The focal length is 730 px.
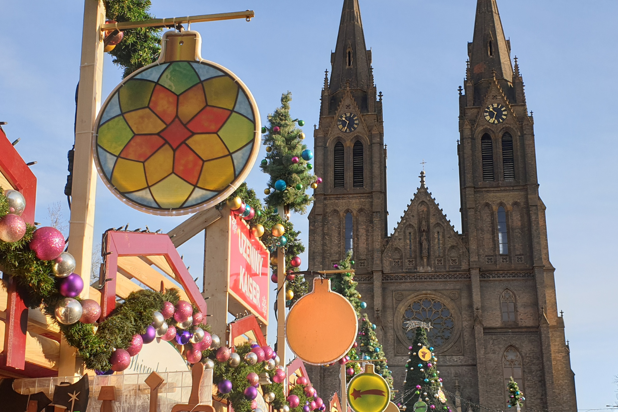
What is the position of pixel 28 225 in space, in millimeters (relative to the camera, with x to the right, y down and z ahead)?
(-1828, 129, 4736)

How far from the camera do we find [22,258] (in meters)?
4.61

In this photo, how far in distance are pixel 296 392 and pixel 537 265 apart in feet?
123

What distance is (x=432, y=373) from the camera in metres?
39.5

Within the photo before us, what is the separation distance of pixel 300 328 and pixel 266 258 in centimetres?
253

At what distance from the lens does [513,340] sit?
46.3m

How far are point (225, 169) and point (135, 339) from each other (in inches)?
67.0

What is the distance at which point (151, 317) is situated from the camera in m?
6.01

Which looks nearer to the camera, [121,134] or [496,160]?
[121,134]

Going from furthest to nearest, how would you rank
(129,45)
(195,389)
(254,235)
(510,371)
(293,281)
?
(510,371) → (293,281) → (254,235) → (129,45) → (195,389)

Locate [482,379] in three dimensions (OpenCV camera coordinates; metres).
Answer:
(10.70, 10.68, 44.96)

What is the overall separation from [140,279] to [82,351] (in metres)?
1.85

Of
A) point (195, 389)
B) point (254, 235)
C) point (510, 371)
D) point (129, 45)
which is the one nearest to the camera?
point (195, 389)

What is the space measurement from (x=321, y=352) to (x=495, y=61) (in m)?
48.9

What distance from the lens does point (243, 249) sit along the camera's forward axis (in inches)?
382

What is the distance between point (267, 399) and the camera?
10314 mm

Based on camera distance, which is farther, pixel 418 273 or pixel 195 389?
pixel 418 273

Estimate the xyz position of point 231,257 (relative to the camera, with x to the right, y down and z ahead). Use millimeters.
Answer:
(-957, 643, 9025)

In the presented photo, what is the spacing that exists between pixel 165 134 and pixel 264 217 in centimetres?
583

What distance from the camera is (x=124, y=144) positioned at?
4.98m

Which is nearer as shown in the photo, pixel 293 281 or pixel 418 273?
pixel 293 281

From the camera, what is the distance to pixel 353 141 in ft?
169

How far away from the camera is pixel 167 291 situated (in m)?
6.88
